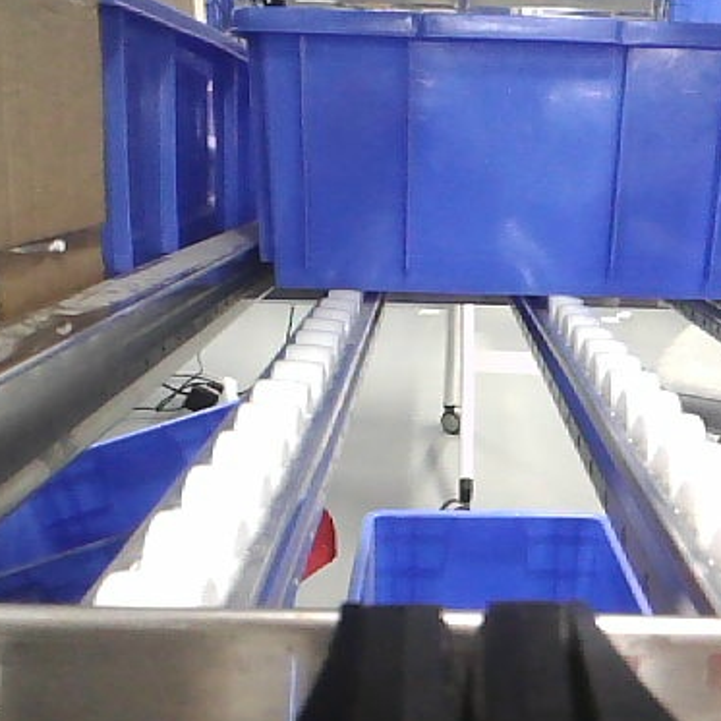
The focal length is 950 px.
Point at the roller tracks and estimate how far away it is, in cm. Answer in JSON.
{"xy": [633, 424], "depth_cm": 40.0}
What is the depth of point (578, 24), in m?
0.605
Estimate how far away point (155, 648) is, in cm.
16.8
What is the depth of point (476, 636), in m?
0.103
